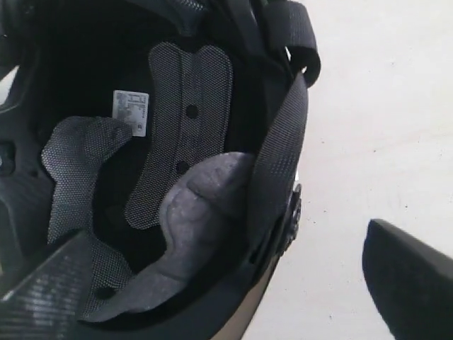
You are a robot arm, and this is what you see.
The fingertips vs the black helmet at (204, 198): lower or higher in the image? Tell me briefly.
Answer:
In the image, the fingertips appear lower than the black helmet at (204, 198).
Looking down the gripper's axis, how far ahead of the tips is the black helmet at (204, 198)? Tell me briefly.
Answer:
It's 0.054 meters.
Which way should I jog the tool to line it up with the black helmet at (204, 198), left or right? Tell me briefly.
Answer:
Left, I think.
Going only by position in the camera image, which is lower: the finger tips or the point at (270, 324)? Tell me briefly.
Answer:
In the camera image, the point at (270, 324) appears lower than the finger tips.
